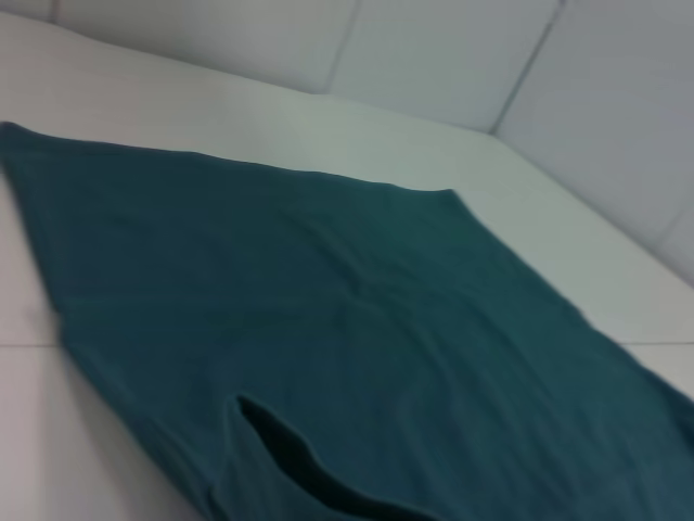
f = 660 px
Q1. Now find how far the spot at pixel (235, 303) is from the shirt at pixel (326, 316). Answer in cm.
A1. 7 cm

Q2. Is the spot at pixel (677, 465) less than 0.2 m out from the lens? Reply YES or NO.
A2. NO

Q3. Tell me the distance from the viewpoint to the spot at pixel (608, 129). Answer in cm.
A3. 106 cm

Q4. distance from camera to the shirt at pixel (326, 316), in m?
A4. 0.49 m

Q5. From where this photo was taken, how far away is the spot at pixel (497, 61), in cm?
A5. 115 cm

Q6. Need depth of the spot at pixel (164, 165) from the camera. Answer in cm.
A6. 60 cm

